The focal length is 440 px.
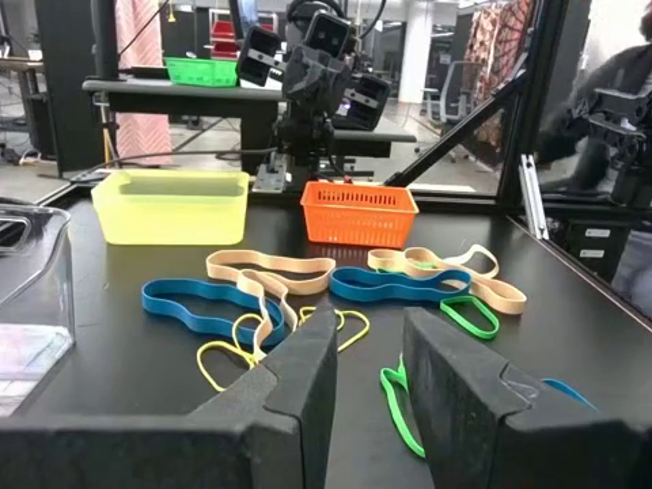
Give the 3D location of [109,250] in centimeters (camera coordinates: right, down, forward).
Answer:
(-26.2, 0.7, 53.2)

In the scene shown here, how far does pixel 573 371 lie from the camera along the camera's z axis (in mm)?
371

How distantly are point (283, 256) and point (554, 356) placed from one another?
317 mm

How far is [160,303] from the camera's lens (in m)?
0.408

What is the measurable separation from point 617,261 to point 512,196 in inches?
10.14

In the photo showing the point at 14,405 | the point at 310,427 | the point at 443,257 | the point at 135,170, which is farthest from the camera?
the point at 135,170

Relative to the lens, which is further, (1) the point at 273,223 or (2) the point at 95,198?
(1) the point at 273,223

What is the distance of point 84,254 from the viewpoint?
1.709 feet

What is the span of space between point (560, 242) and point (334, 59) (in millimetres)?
537

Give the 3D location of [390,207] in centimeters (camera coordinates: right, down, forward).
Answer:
(9.8, -5.7, 67.0)

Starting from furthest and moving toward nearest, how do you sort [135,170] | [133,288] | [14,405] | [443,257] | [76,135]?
[76,135] → [135,170] → [443,257] → [133,288] → [14,405]

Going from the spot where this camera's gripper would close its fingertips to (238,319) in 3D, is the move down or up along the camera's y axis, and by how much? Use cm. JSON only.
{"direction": "down", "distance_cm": 4.5}

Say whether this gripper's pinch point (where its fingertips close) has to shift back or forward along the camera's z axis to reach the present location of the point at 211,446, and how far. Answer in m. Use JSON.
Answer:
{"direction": "back", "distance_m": 0.075}

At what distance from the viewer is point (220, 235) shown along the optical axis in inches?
22.28

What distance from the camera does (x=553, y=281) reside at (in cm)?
53.4

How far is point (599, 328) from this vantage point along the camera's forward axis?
439 millimetres

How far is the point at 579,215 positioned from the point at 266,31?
2.029 ft

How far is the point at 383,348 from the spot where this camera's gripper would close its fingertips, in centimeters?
28.9

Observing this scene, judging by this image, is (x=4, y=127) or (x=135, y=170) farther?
(x=4, y=127)

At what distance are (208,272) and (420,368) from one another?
1.398ft

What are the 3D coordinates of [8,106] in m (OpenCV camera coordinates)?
(-3.306, -1.437, 4.594)

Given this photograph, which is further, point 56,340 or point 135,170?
point 135,170

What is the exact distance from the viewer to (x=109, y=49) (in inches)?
40.79

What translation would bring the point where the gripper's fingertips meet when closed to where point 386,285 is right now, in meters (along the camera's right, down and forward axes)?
(0.052, 0.023, 0.352)

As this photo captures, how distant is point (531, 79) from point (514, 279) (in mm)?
353

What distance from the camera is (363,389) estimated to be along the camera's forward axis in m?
0.337

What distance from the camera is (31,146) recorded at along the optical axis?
13.454ft
